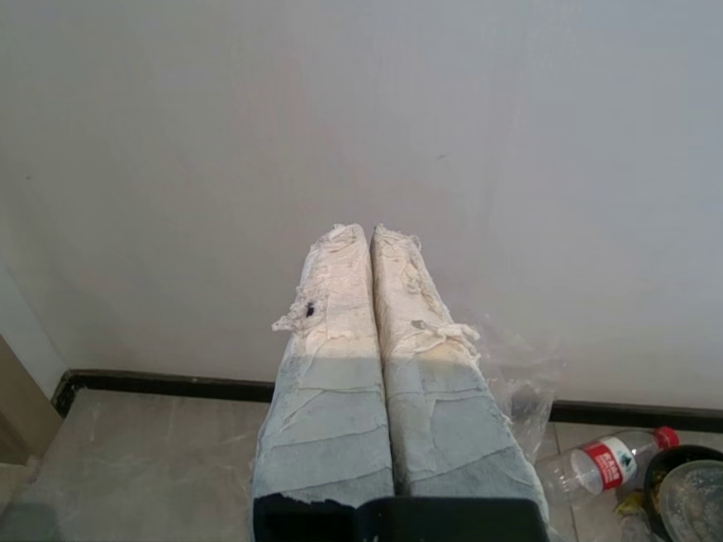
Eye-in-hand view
How far do you reckon the round black-rimmed bucket at (656, 487) is from the spot at (701, 311), in cm?
=> 24.1
Find the distance between the floor at (154, 463) and the camera. (Unit: cm)
=> 80.8
What distance separates the spot at (701, 311) from the camera, in cm?
=> 70.4
